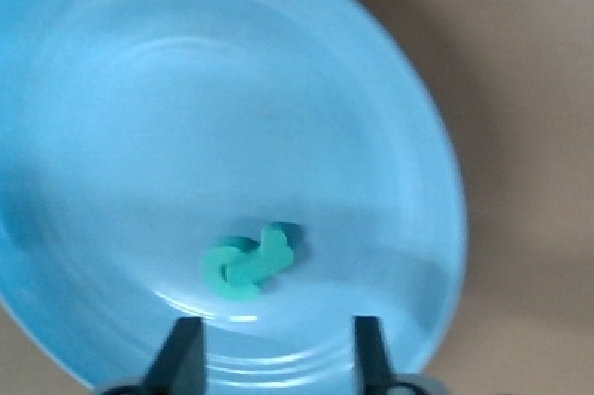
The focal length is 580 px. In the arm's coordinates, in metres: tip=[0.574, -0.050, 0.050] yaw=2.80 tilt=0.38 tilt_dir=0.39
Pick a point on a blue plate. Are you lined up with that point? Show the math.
Blue plate: pixel (57, 64)
Going straight down, the gripper lands at: (327, 253)
Gap right in the image ≈ -0.102 m
Gap up in the image ≈ 0.067 m
Image right, in the arm's axes = (cos(yaw), sin(yaw)) = (cos(2.80), sin(2.80)) = (-0.942, 0.335)
Image up, in the arm's axes = (-sin(yaw), cos(yaw)) = (-0.335, -0.942)
Move = gap right × image right + gap up × image up = -0.102 × (-0.942, 0.335) + 0.067 × (-0.335, -0.942) = (0.074, -0.097) m
New position = tip + move = (0.574, -0.050) + (0.074, -0.097) = (0.648, -0.147) m
Distance to move = √(0.074² + (-0.097)²) = 0.122 m
Lined up (within 0.02 m)? 0.122 ≥ 0.02, so no
